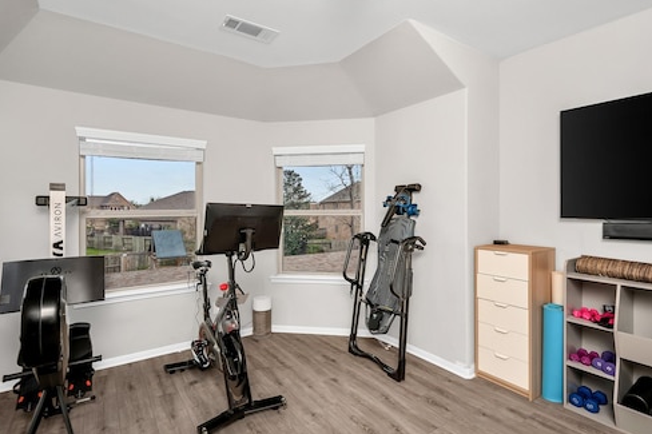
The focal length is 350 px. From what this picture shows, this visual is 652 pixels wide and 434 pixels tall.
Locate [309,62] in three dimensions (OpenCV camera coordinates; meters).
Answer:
(-0.15, -1.50, 3.38)

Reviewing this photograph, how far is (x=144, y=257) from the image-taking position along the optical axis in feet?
12.0

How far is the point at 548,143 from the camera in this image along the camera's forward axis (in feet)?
9.56

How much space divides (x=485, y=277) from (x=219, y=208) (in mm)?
2215

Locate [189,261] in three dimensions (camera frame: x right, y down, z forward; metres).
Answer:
(-1.46, 0.47, 3.86)

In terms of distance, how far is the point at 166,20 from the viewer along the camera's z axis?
2654 mm

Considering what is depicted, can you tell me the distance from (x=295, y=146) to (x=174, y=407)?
2.77m

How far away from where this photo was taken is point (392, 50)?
298cm

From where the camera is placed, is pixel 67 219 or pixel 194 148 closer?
pixel 67 219

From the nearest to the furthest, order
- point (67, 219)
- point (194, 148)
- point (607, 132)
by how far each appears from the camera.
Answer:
point (607, 132), point (67, 219), point (194, 148)

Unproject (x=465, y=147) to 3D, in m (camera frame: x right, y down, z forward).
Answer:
(1.22, -0.61, 2.99)

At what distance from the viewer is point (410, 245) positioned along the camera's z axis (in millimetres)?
3028

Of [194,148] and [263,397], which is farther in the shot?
[194,148]

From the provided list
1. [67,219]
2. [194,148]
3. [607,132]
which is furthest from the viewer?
[194,148]

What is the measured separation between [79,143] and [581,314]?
4.38 meters

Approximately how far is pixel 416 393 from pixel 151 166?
327 cm

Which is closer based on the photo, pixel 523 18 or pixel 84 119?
pixel 523 18

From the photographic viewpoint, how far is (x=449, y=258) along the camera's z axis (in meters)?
3.18

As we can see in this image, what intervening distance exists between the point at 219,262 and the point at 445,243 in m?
2.37

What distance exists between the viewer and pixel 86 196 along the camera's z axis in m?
3.20

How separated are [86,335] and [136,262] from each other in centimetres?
89

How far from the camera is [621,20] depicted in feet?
8.08

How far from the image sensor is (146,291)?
3554mm
